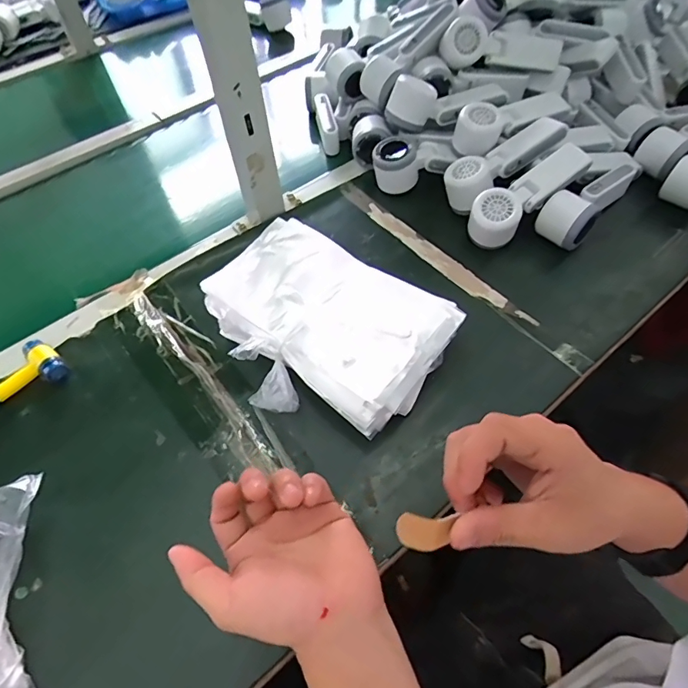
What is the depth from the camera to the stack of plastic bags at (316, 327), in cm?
48.1
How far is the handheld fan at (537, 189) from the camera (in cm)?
57.3
